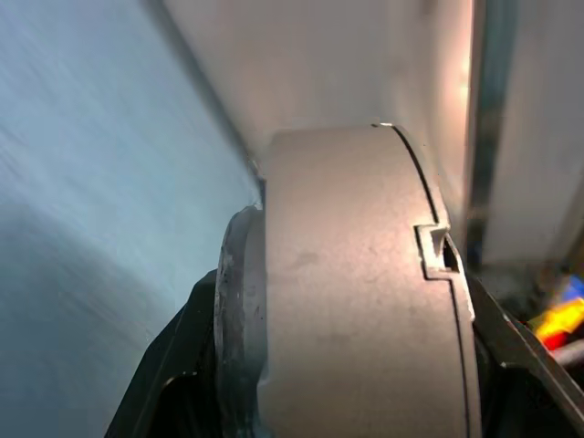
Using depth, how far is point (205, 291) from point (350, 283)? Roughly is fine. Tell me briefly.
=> 3 centimeters or so.
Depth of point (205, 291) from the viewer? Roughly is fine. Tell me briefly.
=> Looks like 8 centimeters.
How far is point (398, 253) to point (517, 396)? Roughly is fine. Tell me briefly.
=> roughly 3 centimeters
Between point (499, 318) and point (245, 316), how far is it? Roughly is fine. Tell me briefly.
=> Approximately 5 centimeters.
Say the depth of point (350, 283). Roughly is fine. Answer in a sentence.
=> The camera is 6 centimeters from point (350, 283).
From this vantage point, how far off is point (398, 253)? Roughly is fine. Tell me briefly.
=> 6 centimeters from the camera.
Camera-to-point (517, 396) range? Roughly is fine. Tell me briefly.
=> 6 centimeters from the camera.
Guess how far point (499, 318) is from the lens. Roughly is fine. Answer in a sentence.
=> That's 7 centimeters.
